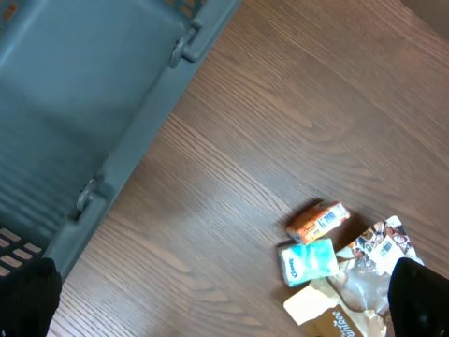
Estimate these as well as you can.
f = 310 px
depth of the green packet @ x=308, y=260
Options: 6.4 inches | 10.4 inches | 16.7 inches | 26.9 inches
16.7 inches
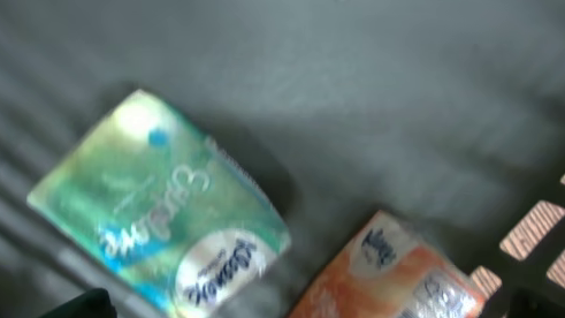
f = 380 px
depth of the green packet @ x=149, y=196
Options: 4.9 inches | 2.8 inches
4.9 inches
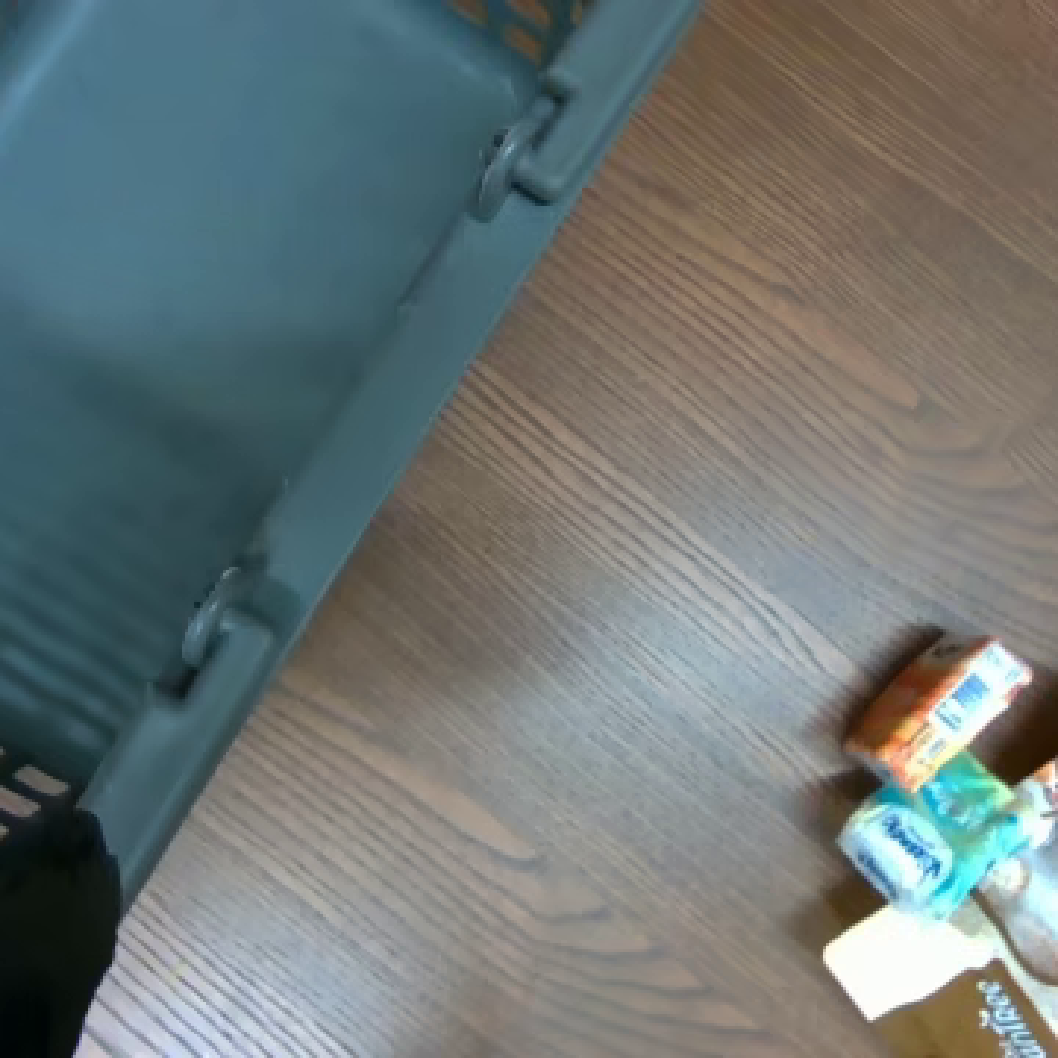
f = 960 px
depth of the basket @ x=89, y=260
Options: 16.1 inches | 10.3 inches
16.1 inches
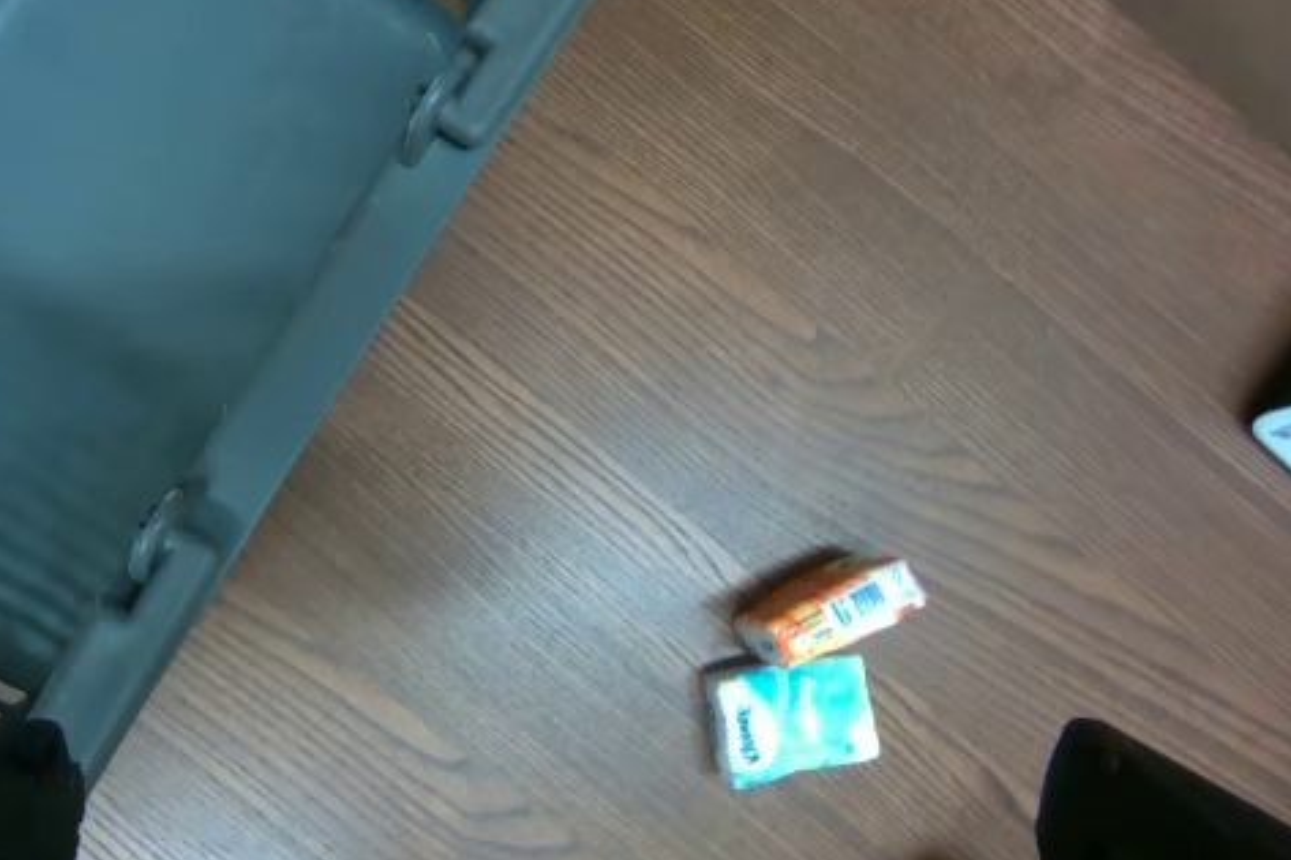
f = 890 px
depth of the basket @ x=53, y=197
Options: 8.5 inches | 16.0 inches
16.0 inches
